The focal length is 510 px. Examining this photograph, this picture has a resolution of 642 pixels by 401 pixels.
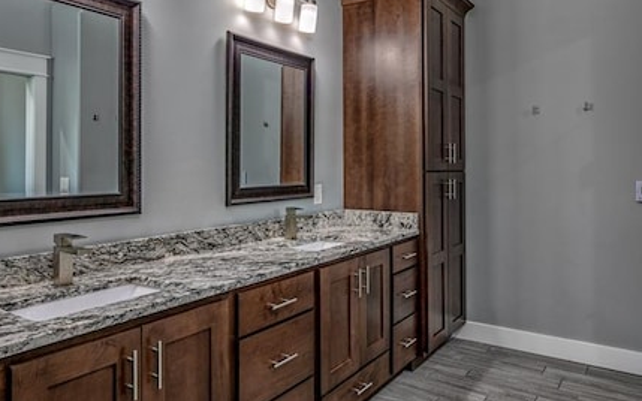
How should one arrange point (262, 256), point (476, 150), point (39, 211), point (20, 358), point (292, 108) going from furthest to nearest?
point (476, 150) → point (292, 108) → point (262, 256) → point (39, 211) → point (20, 358)

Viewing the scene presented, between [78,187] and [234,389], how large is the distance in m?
0.94

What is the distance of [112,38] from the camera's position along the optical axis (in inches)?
78.8

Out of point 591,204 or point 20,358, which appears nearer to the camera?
point 20,358

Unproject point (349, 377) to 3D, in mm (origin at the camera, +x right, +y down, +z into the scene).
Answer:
(139, 860, 2457)

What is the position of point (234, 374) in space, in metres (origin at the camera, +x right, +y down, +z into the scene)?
(-0.30, 0.61, 1.78)

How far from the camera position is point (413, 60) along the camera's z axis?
306cm

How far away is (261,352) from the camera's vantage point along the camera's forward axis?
1.88 meters

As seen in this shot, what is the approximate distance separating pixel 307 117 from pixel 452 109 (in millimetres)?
1038

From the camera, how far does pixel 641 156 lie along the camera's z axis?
303cm

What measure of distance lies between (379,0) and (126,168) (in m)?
1.98

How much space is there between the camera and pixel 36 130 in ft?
5.84

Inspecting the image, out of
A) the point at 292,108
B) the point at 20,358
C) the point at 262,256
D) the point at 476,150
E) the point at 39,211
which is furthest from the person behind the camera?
the point at 476,150

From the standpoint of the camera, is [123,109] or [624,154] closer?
[123,109]

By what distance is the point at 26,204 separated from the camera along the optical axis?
1.74 m

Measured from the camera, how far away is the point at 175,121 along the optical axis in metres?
2.24

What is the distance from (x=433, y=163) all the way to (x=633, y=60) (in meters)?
1.35

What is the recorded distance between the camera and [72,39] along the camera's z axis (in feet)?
6.18

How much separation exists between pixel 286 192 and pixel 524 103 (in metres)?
1.76

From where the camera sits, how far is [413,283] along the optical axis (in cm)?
306

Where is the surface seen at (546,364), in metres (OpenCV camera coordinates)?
(1.45, 1.05, 3.23)

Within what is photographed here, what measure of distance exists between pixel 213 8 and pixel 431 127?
1.46 metres

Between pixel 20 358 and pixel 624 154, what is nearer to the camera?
pixel 20 358
